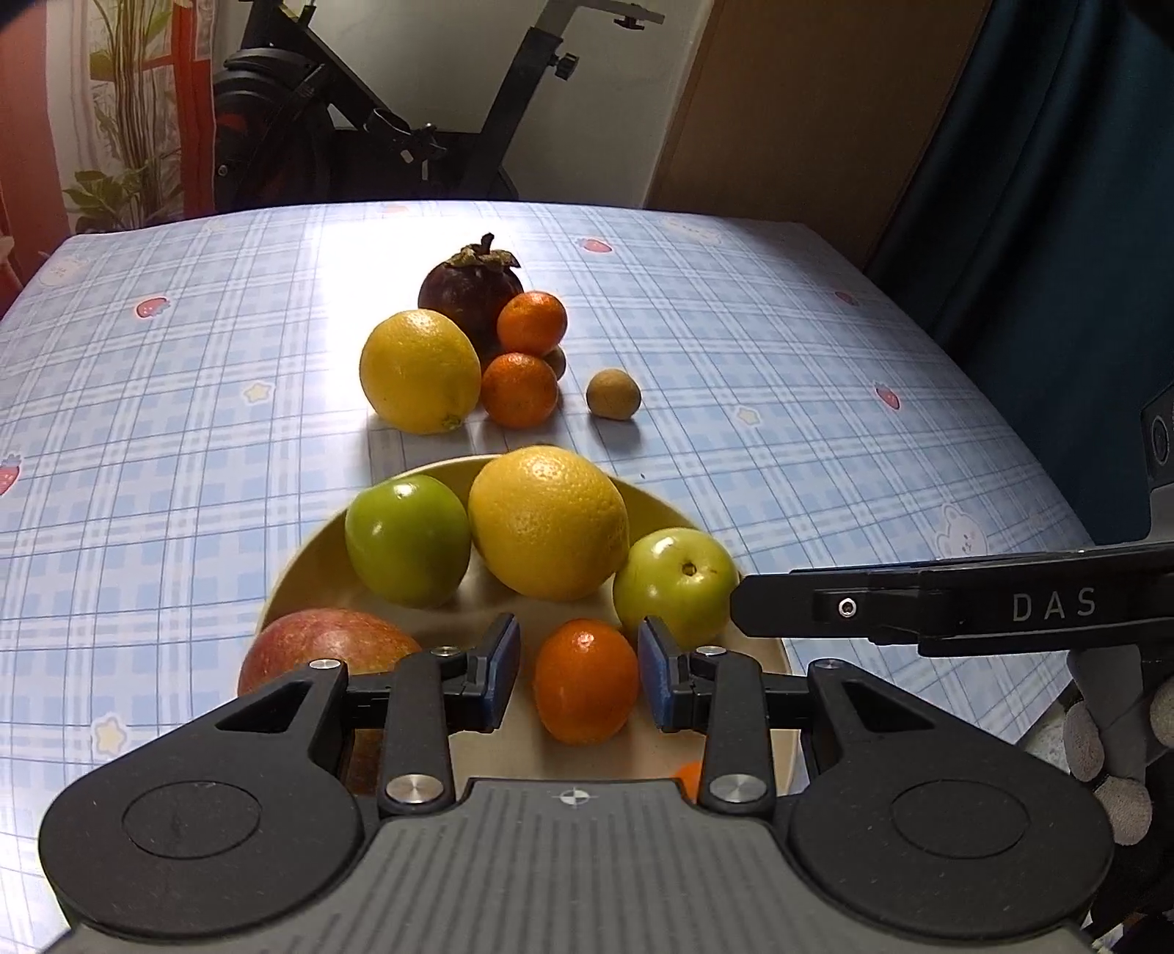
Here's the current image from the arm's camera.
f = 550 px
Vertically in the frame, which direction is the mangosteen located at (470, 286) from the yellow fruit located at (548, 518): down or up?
Up

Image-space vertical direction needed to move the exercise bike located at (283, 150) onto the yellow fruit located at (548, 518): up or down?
Down

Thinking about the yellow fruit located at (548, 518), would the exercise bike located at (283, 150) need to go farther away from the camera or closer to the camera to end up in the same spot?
Closer

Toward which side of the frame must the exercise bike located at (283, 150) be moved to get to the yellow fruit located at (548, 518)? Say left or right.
Right

